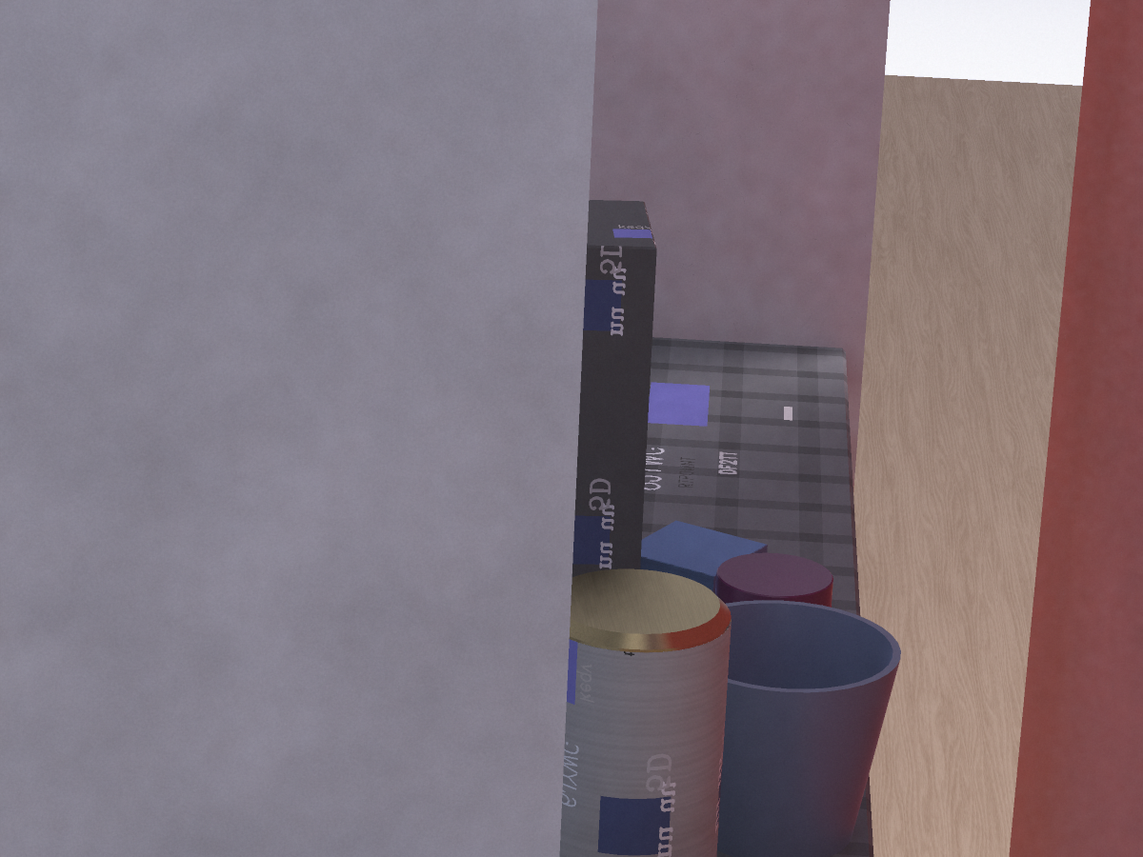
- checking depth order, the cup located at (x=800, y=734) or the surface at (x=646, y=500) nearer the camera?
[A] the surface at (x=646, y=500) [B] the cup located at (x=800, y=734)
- B
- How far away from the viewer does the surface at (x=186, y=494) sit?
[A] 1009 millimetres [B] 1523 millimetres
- A
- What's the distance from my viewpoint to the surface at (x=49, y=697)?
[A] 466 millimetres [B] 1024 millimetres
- B
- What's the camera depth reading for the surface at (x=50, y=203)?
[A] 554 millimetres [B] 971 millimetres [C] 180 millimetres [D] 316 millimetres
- B
